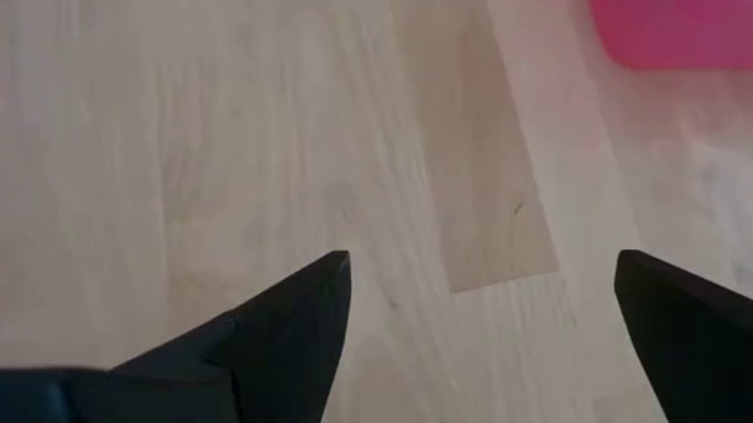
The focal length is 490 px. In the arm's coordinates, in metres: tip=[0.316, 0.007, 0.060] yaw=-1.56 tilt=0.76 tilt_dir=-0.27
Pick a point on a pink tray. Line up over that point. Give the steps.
Pink tray: at (749, 6)
Where the gripper would land: (417, 304)
Gap right in the picture ≈ 0.116 m
Gap up in the picture ≈ 0.111 m
Picture right, in the arm's axes = (cos(yaw), sin(yaw)) = (cos(-1.56), sin(-1.56)) = (0.011, -1.000)
Picture up, in the arm's axes = (-sin(yaw), cos(yaw)) = (1.000, 0.011)
Move = gap right × picture right + gap up × picture up = 0.116 × (0.011, -1.000) + 0.111 × (1.000, 0.011) = (0.112, -0.115) m
Target = tip + move = (0.316, 0.007) + (0.112, -0.115) = (0.428, -0.108) m
Length of the move = √(0.112² + (-0.115)²) = 0.161 m
Already lined up (within 0.02 m)? 0.161 ≥ 0.02, so no
